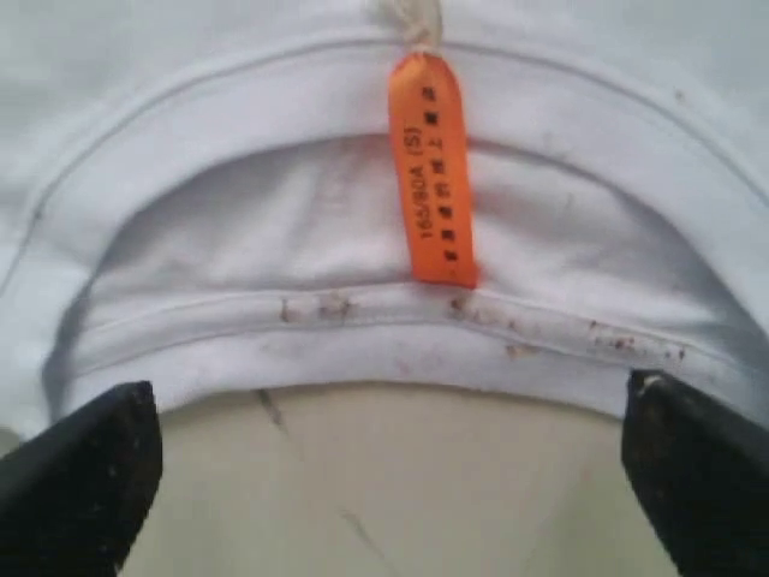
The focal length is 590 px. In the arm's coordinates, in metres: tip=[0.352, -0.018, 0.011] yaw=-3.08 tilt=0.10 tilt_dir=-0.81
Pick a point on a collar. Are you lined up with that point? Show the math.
Collar: at (361, 325)
Spot straight below the gripper: (395, 364)
Error right in the picture ≈ -0.008 m
Error up in the picture ≈ 0.011 m
Picture right, in the arm's axes = (cos(yaw), sin(yaw)) = (cos(-3.08), sin(-3.08)) = (-0.998, -0.062)
Picture up, in the arm's axes = (-sin(yaw), cos(yaw)) = (0.062, -0.998)
Move = error right × picture right + error up × picture up = -0.008 × (-0.998, -0.062) + 0.011 × (0.062, -0.998) = (0.009, -0.010) m
New position = tip + move = (0.352, -0.018) + (0.009, -0.010) = (0.361, -0.028) m
Length of the move = √(0.009² + (-0.010)²) = 0.013 m
Lined up (within 0.02 m)? 0.013 < 0.02, so yes
